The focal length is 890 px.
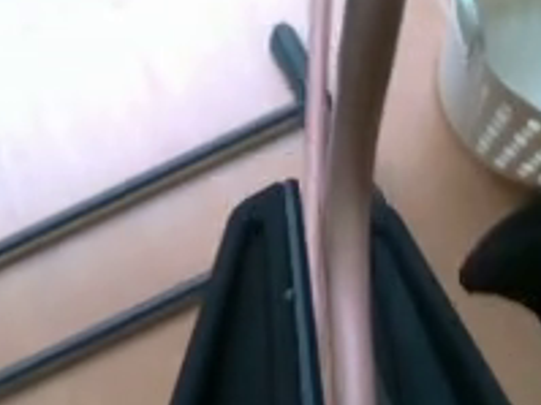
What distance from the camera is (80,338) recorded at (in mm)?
1170

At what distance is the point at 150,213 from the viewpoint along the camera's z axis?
1.227m

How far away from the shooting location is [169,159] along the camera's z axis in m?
1.247

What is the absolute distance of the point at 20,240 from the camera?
1.207 m

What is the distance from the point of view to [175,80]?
128.0 centimetres

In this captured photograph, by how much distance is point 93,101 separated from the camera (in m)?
1.274

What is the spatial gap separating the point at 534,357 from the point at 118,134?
646mm

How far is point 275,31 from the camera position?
1.267 metres

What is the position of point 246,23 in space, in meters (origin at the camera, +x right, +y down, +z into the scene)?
(-0.038, -0.259, 1.303)

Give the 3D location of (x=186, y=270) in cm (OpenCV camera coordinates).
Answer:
(-11.7, 9.3, 120.1)

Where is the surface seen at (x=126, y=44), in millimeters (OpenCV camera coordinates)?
(-212, -228, 1297)

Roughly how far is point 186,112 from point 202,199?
0.430ft

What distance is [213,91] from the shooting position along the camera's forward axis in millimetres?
1275

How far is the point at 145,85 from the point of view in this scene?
1.279 m

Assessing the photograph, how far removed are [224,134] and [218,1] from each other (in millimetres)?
209
